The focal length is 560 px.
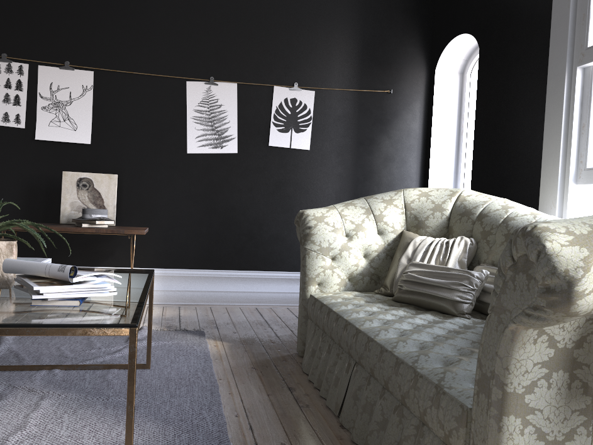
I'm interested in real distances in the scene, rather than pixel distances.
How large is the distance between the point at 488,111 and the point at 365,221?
1731mm

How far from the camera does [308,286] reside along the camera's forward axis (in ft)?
11.6

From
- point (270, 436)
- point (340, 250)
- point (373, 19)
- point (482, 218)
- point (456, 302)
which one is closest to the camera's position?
point (270, 436)

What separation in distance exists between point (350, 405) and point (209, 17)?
13.1ft

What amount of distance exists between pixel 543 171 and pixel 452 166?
2028 mm

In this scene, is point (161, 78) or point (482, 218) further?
point (161, 78)

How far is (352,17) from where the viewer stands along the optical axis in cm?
547

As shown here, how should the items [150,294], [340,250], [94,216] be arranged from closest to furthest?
[150,294] → [340,250] → [94,216]

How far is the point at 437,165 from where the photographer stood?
562 cm

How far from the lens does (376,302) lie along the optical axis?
3.09 m

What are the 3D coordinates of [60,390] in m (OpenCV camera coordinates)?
(-1.14, 0.81, 2.70)

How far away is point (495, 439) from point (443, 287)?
4.86 ft

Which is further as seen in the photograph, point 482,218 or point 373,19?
point 373,19

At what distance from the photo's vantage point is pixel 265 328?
435 centimetres

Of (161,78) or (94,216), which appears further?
(161,78)

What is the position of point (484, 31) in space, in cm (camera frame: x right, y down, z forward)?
(158, -161, 470)

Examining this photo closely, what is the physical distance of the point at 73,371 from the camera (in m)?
3.02

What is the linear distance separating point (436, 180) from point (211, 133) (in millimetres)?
2281

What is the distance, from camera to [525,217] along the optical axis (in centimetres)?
308

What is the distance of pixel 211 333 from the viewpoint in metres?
4.07

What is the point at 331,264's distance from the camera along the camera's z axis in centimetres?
355

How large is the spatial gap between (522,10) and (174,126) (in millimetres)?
3060

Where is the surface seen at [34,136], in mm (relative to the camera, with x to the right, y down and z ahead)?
(-2287, -751, 4898)
